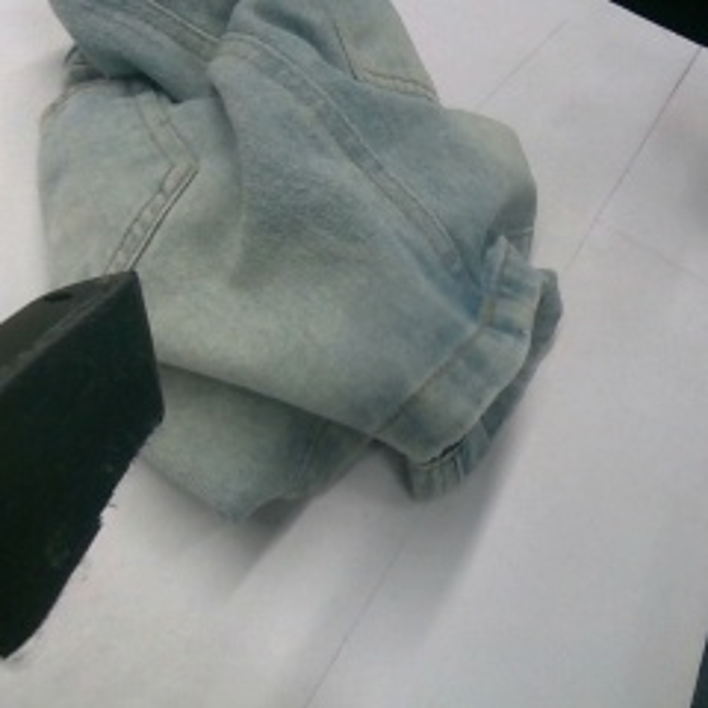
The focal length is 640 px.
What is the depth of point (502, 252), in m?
0.235
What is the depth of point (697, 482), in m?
0.261
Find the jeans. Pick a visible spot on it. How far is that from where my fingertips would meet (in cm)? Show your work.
Where the fingertips would meet: at (465, 326), depth ≈ 10.8 cm
Jeans: at (317, 222), depth ≈ 18.8 cm
Forward = object depth − fingertip depth = 18.8 − 10.8 = 8.0 cm
Right of the fingertips ≈ -4.0 cm
Down from the fingertips ≈ -3.4 cm
Total distance = √(forward² + right² + down²) = √(8.0² + (-4.0)² + (-3.4)²) = 9.6 cm
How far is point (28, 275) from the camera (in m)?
0.240
